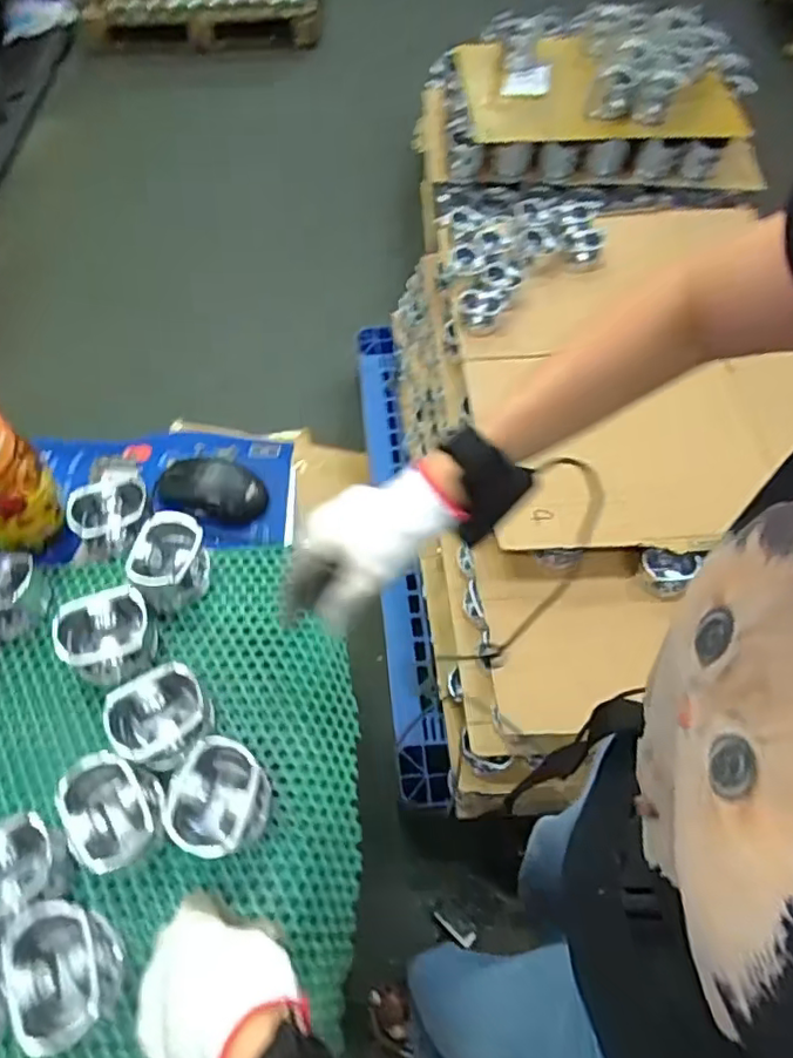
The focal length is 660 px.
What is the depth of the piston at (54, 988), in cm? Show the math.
Edges: (55, 899), (55, 1057)
Real size ~ 10.3 cm
Apparent size = 1057 - 899 = 158 px
Depth = focal length * real size / apparent size = 660 * 10.3 / 158 = 43.0 cm
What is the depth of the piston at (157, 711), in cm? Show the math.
Edges: (111, 747), (205, 692)
Real size ~ 8.6 cm
Apparent size = sqrt((205 - 111)**2 + (747 - 692)**2) = 109 px
Depth = focal length * real size / apparent size = 660 * 8.6 / 109 = 52.1 cm
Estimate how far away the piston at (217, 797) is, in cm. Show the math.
Edges: (215, 735), (215, 860)
Real size ~ 9.1 cm
Apparent size = 860 - 735 = 125 px
Depth = focal length * real size / apparent size = 660 * 9.1 / 125 = 48.0 cm
